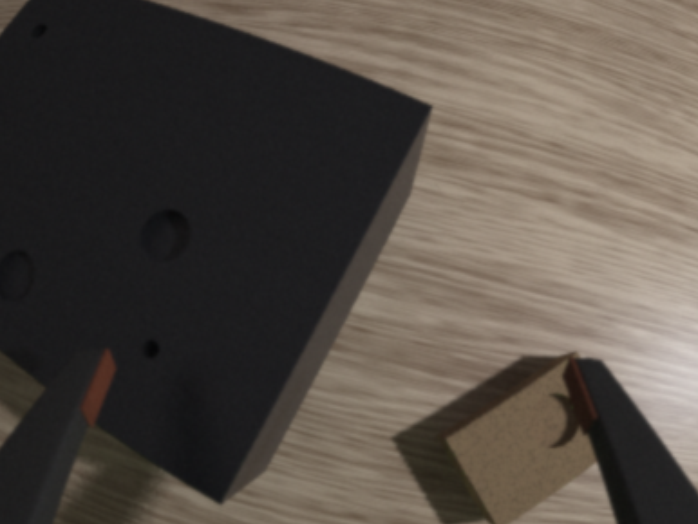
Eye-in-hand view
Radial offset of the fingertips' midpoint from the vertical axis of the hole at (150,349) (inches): 2.1
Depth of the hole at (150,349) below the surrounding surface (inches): 0.3
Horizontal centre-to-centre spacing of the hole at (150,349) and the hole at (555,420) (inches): 5.2
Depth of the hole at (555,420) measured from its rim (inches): 0.2
